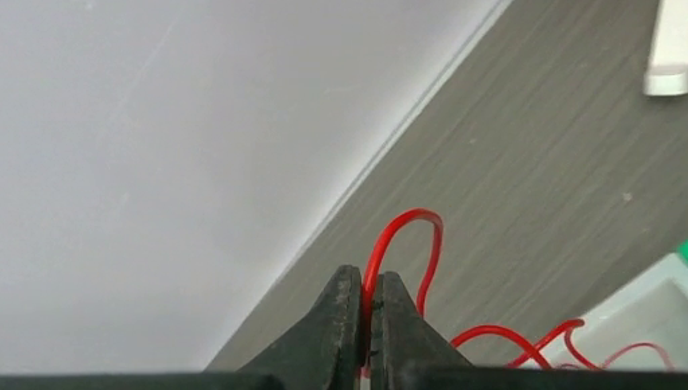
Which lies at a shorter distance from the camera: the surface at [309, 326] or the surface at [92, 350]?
surface at [309, 326]

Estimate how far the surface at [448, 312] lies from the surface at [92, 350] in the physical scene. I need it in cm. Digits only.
34.9

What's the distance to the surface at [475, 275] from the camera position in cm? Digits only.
47.1

